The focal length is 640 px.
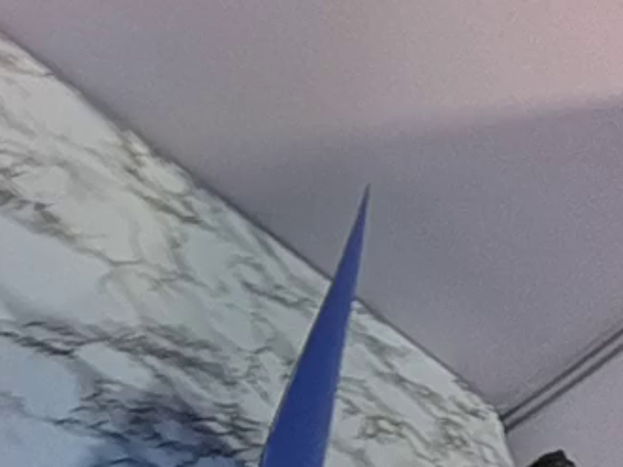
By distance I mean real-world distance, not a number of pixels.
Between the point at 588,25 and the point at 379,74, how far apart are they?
238 millimetres

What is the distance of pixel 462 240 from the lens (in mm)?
767

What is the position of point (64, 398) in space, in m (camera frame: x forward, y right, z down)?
(0.333, -0.136, 0.093)

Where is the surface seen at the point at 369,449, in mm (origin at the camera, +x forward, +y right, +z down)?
(568, 56, 198)

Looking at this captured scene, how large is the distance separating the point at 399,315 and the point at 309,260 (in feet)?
0.522

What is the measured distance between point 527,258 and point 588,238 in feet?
0.293

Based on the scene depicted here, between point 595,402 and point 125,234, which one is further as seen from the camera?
point 595,402

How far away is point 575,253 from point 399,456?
383 mm

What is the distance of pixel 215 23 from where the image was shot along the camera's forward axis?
1.862ft

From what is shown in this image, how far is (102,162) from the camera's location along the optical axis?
533 millimetres

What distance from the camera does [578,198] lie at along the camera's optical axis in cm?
75.5

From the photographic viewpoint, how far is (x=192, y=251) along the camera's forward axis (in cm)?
56.0

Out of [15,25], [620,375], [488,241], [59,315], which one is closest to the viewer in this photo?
[59,315]

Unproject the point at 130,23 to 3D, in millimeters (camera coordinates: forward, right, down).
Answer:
(554, -165, -194)

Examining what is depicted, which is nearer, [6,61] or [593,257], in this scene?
[6,61]

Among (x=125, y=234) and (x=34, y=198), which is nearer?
(x=34, y=198)

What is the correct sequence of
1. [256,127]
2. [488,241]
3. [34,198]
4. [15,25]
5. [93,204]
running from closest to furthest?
[34,198] < [93,204] < [15,25] < [256,127] < [488,241]

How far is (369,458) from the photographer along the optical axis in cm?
55.6

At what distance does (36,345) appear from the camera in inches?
13.43

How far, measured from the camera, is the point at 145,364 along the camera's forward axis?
0.410 metres

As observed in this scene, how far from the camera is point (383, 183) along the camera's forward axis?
0.700 meters

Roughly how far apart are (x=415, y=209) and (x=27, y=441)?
52.5 centimetres

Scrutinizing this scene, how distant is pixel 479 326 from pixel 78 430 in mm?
647
